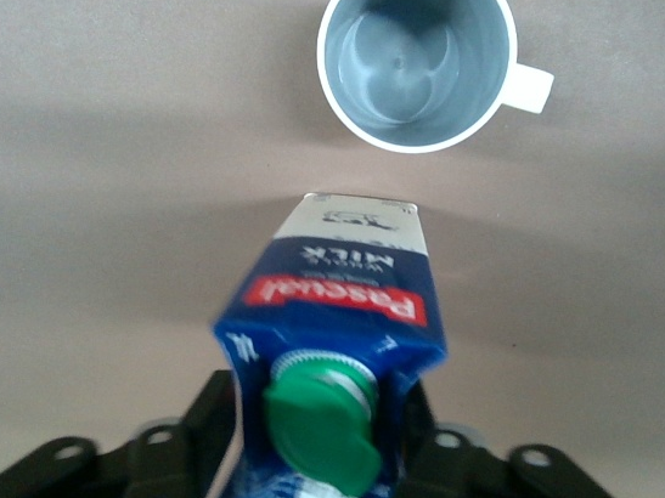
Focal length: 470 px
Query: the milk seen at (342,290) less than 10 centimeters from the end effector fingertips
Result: Yes
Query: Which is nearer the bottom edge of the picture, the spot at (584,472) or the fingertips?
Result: The spot at (584,472)
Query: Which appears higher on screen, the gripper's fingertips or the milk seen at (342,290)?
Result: The milk seen at (342,290)
